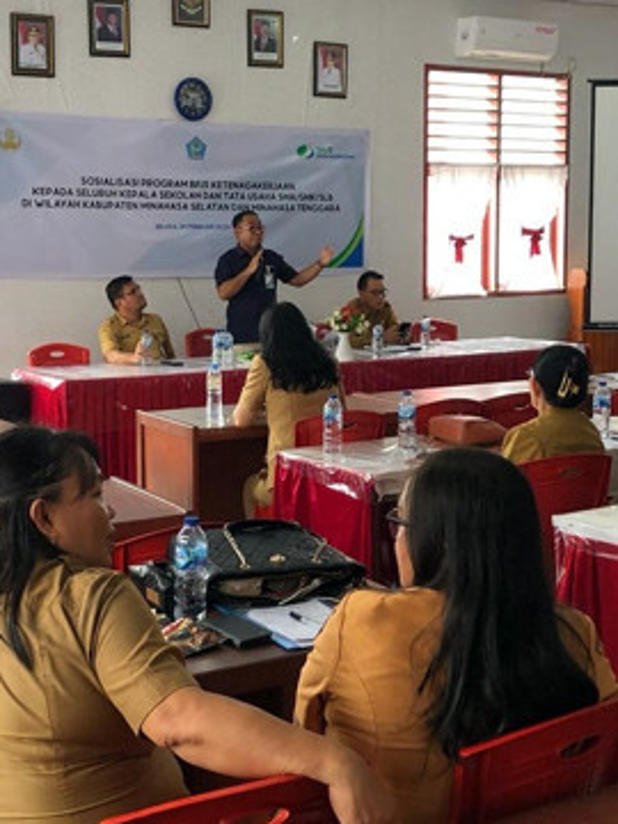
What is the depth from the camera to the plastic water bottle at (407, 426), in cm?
479.7
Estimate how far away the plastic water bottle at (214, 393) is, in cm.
586.7
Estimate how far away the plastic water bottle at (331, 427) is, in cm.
478.9
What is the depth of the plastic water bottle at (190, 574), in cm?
278.6
